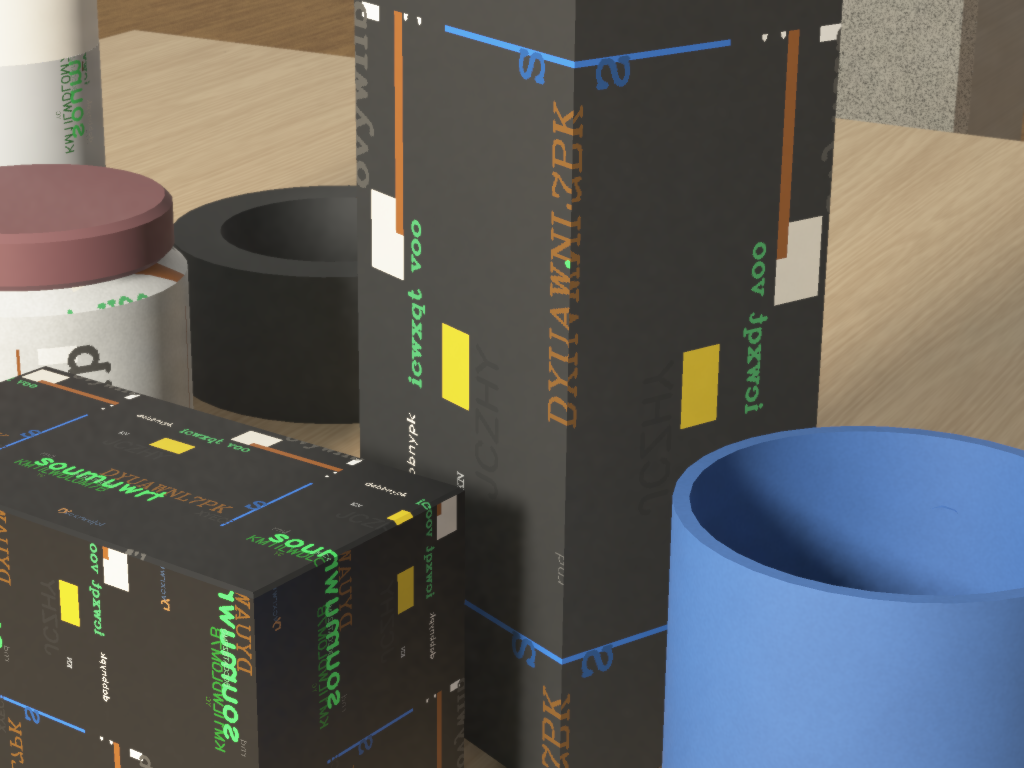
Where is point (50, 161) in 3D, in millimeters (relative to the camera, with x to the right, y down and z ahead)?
(-131, -63, 635)

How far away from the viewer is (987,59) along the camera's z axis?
3.026 m

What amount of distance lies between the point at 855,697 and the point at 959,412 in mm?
357

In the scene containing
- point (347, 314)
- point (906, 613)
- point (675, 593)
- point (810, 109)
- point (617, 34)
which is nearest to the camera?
point (906, 613)

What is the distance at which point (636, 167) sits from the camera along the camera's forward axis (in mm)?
447

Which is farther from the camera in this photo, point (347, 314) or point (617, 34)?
point (347, 314)

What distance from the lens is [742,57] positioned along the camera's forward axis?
0.455 metres

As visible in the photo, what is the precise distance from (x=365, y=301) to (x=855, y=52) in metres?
2.036

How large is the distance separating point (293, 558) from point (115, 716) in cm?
5.2

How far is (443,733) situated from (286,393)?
0.821ft

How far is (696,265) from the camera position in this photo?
1.523ft

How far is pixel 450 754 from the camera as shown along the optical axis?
1.537ft

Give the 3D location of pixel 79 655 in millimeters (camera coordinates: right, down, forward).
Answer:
(-84, 53, 438)

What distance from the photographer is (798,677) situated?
0.376 metres

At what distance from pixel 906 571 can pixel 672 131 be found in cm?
9.9

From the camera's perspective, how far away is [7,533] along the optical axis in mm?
441

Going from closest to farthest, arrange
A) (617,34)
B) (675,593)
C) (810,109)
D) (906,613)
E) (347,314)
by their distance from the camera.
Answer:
1. (906,613)
2. (675,593)
3. (617,34)
4. (810,109)
5. (347,314)

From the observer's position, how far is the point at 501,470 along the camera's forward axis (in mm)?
478

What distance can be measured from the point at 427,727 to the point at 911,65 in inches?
81.93

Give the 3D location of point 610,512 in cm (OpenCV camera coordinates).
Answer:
(2.1, 2.7, 47.0)

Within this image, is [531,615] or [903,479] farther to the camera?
[531,615]

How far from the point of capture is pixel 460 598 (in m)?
0.459

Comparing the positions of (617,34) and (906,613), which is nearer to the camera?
(906,613)
